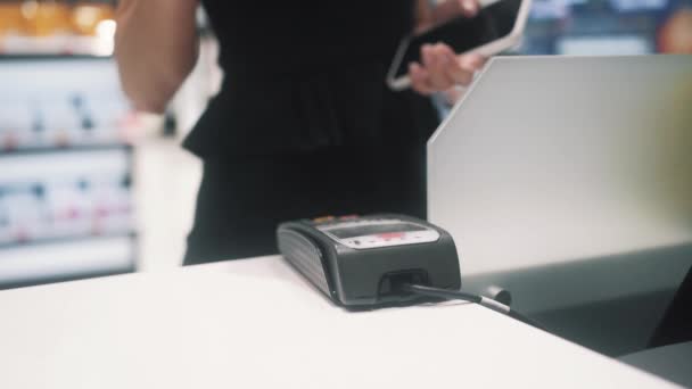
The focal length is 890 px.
How wide is the black cable, for grasping purposes?
=> 0.5cm
Find the distance between the black cable and the camera.
=> 53.1cm
